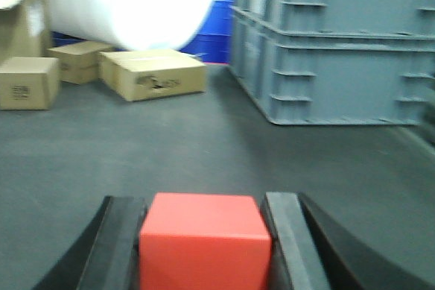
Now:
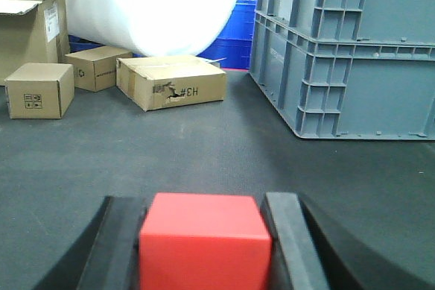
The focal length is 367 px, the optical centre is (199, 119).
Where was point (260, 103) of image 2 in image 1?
[238, 94]
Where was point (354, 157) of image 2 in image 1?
[323, 140]
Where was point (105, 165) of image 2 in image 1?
[93, 150]
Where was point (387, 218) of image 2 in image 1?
[350, 189]
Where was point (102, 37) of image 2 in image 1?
[84, 32]
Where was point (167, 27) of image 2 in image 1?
[149, 22]
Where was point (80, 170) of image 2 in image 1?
[70, 155]
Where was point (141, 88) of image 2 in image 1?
[125, 80]
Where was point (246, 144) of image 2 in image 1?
[225, 130]
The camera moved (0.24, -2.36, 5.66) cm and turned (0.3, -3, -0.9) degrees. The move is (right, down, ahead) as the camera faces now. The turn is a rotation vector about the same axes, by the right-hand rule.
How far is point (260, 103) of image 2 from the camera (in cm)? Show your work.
Match in image 1: (238, 94)
Lens distortion: small
Without the rotation = (238, 94) rotated by (-0.3, 3, 0.9) degrees = (258, 97)
Parallax in y = 97 - 103 = -6 px, too small to triangulate
Depth ≈ 104.5 cm
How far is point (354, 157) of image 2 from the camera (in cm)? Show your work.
Match in image 1: (323, 140)
Lens distortion: small
Without the rotation = (323, 140) rotated by (-0.3, 3, 0.9) degrees = (344, 144)
Parallax in y = 144 - 157 = -13 px
Pixels from centre = 144 - 119 = 25 px
Depth = (focal length · move down - pixels from centre · move ahead) / parallax = (367 · (-2.36) - 25 · 5.66) / (-13) = (-866.12 - 141.5) / (-13) = -1007.62 / (-13) = 77.5 cm
